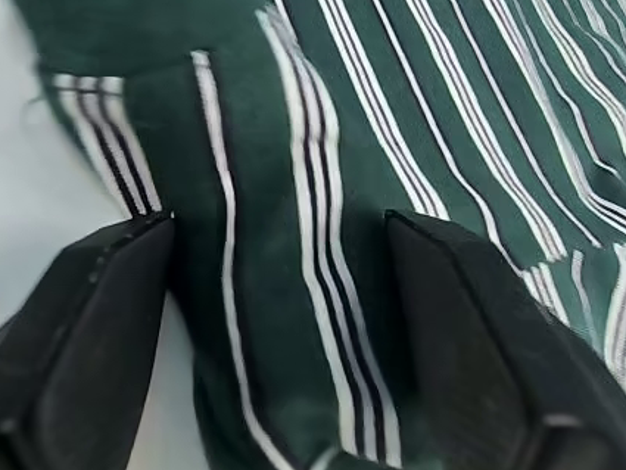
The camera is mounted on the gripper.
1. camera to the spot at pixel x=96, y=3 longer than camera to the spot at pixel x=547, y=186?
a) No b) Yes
a
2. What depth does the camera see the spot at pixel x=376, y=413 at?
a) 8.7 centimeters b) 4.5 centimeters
a
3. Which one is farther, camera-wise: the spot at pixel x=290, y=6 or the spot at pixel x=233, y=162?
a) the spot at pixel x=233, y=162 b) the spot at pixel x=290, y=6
b
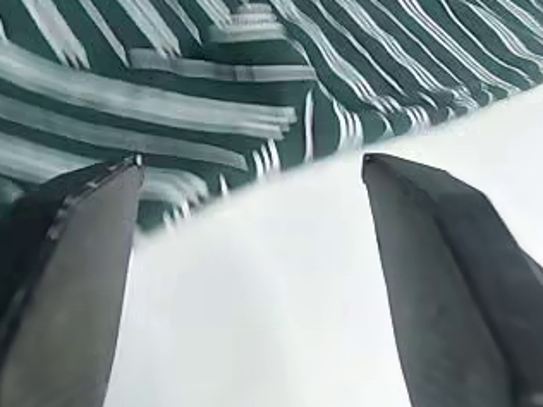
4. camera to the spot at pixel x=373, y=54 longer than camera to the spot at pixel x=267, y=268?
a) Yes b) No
a
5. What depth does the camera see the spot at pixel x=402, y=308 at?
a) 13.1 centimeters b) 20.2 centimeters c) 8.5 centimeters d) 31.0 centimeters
c
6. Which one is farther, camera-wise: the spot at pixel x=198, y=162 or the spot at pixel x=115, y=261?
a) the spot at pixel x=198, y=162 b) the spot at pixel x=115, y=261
a
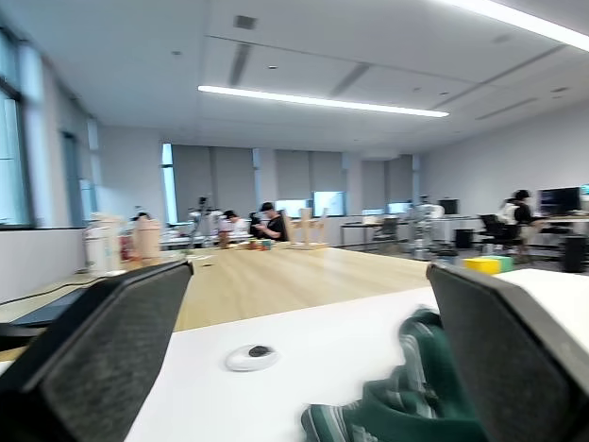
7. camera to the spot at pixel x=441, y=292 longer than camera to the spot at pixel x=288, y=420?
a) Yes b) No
b
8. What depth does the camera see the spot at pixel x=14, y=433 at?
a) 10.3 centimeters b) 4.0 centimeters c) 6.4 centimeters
b
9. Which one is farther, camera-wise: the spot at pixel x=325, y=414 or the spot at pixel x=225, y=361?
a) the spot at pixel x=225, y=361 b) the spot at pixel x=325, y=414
a
